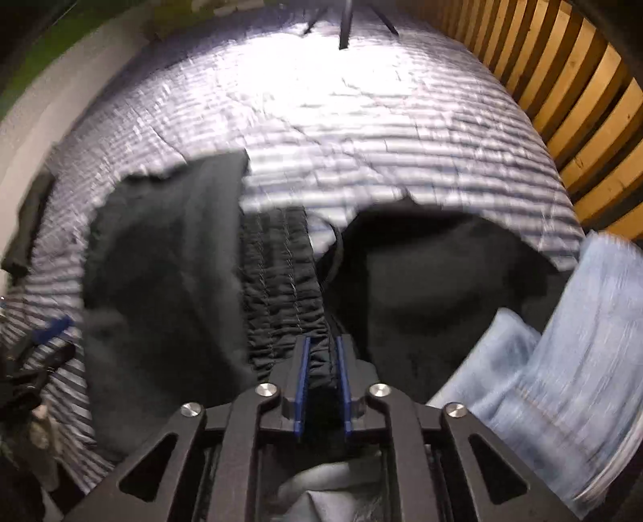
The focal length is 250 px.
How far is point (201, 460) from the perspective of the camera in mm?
48

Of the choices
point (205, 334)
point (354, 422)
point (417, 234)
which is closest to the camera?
point (354, 422)

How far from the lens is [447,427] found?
0.177 ft

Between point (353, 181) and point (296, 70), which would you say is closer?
point (353, 181)

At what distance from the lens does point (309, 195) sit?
0.638ft

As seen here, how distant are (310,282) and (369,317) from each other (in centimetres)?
4.2

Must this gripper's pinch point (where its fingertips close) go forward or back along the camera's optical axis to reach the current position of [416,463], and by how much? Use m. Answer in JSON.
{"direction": "back", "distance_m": 0.087}

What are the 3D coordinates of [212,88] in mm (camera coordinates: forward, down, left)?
(267, -288, 167)

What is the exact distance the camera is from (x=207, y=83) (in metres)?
0.276

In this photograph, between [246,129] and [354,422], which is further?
[246,129]

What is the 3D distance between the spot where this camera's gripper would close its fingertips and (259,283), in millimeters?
54

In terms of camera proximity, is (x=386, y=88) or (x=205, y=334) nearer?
(x=205, y=334)

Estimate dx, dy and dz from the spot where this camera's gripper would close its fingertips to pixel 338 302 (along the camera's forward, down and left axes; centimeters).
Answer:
(3.3, -1.9, -1.0)

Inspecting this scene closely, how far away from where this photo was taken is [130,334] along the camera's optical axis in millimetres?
140

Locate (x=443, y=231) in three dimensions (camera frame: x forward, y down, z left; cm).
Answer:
(16.2, -3.3, -8.8)

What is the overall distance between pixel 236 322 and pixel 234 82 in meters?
0.348

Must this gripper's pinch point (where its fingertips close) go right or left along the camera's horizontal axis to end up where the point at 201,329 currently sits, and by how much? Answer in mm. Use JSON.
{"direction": "left", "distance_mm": 76}

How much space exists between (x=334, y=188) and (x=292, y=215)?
49mm

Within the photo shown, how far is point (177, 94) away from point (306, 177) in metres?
0.340

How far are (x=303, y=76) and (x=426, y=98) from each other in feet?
0.537

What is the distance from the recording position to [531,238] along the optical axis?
169mm

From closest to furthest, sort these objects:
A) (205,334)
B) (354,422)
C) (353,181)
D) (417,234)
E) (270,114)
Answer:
(354,422)
(205,334)
(417,234)
(353,181)
(270,114)

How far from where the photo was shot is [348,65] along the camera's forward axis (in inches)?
9.97

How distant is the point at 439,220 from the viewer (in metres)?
0.164

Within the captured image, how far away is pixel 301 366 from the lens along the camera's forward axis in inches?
3.50

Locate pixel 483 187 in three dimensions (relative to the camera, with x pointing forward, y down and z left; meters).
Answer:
(0.186, -0.085, -0.153)

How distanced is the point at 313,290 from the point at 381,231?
0.066 metres
